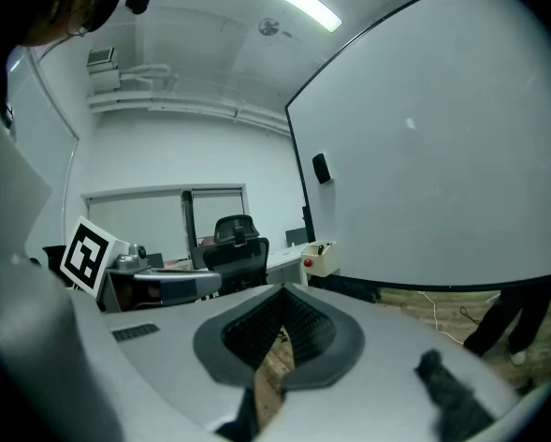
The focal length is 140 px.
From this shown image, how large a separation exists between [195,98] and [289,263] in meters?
2.32

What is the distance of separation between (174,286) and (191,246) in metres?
1.90

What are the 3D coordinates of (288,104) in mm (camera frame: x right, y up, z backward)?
(64, 628, -624)

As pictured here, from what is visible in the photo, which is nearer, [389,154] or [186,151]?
[389,154]

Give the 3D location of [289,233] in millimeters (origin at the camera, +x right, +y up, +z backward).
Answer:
(209, -190, -2095)

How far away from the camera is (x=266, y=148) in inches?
90.30

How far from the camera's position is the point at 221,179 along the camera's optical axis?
1.87m

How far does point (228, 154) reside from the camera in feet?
6.37

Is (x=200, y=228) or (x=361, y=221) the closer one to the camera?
(x=361, y=221)

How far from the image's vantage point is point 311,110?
1.678 ft

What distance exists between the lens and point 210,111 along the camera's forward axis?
1585 mm

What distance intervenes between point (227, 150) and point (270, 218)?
1.24 metres

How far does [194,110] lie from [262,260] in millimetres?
2102

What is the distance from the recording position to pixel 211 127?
71.25 inches

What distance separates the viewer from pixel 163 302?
0.386ft

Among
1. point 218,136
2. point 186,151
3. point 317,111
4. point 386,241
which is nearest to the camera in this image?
point 386,241

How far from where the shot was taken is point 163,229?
1554 mm

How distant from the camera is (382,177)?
1.100ft

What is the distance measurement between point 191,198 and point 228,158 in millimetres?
779

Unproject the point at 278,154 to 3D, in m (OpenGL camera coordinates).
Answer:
(0.044, 1.204, -2.422)

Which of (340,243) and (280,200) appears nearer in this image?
(340,243)

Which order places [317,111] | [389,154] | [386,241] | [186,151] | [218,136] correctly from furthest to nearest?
[218,136] > [186,151] > [317,111] > [386,241] > [389,154]

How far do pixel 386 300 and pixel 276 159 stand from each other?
2.67m
